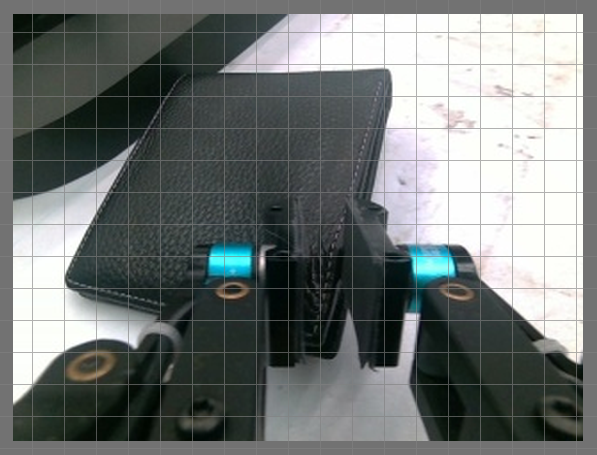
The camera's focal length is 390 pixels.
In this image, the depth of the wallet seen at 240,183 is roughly 12.9 cm.
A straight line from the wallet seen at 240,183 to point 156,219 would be 3.0 cm long.
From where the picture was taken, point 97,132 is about 16.6 cm away.
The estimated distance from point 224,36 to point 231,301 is 17.3 cm.
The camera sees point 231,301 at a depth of 7.0 cm.
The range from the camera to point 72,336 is 13.3 cm.
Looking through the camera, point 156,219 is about 12.8 cm away.
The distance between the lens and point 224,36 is 19.8 cm.
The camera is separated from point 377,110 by 13.9 cm.
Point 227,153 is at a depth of 14.1 cm.
